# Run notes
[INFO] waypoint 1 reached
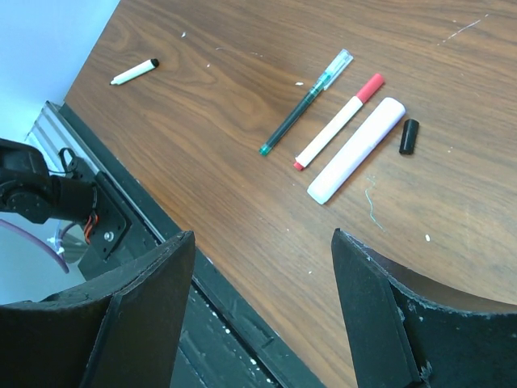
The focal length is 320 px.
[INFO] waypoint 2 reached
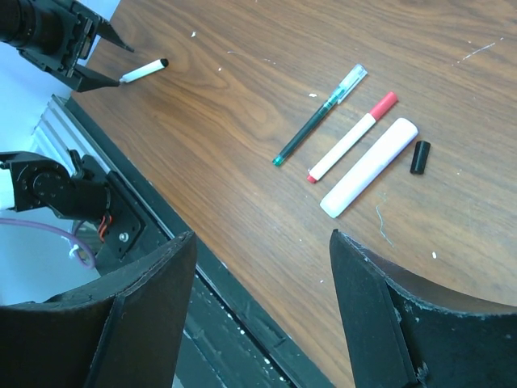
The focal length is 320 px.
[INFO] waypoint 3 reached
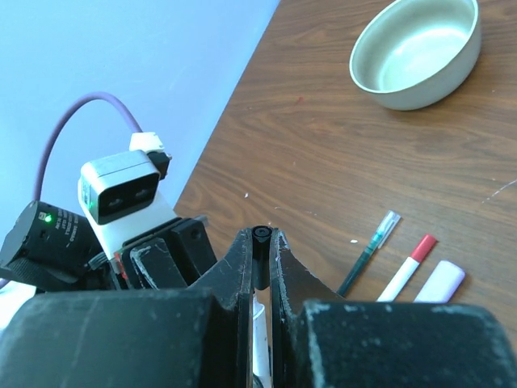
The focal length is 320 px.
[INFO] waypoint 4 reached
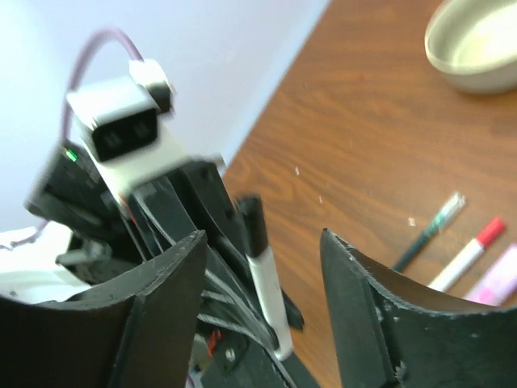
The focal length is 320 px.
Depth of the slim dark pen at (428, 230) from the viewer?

14.1 inches

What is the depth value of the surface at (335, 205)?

18.7 inches

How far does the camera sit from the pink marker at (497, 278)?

11.3 inches

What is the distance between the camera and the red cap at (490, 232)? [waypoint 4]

12.2 inches

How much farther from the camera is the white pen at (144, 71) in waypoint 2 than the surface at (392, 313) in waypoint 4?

17.5 inches

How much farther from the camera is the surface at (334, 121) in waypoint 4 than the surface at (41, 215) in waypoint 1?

5.6 inches

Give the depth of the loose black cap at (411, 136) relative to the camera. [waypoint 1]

11.2 inches

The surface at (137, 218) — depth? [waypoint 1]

17.5 inches

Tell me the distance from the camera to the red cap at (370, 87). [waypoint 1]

12.2 inches

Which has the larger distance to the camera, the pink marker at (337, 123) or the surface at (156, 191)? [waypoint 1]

the surface at (156, 191)

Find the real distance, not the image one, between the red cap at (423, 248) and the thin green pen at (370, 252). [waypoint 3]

2.3 inches

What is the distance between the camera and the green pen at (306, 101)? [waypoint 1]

13.6 inches

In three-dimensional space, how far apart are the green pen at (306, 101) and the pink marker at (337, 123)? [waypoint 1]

1.9 inches

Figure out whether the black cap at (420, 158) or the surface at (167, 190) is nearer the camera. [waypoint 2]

the black cap at (420, 158)

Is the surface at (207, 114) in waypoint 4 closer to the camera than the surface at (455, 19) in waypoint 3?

no

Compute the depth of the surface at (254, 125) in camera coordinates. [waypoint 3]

24.7 inches

